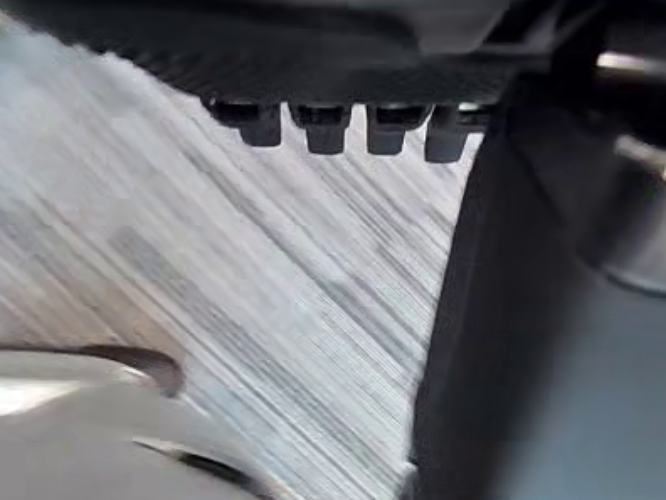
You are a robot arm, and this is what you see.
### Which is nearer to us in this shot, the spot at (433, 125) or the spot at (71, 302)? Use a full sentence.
Of the spot at (71, 302) and the spot at (433, 125), the one nearer the lens is the spot at (433, 125).

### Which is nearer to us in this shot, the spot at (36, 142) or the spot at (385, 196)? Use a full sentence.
Of the spot at (385, 196) and the spot at (36, 142), the one nearer the lens is the spot at (36, 142).

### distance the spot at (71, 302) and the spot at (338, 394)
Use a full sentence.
The estimated distance from the spot at (338, 394) to the spot at (71, 302) is 31.9 cm.

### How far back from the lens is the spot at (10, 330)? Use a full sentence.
Measured from the camera, the spot at (10, 330) is 54.4 cm away.

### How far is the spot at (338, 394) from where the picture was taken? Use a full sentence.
Along the camera's viewing axis, the spot at (338, 394) is 62.5 cm out.

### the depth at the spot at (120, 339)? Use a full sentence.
The z-distance from the camera to the spot at (120, 339) is 56.9 cm.

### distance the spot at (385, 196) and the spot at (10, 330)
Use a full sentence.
The spot at (385, 196) and the spot at (10, 330) sit about 45.5 cm from each other.

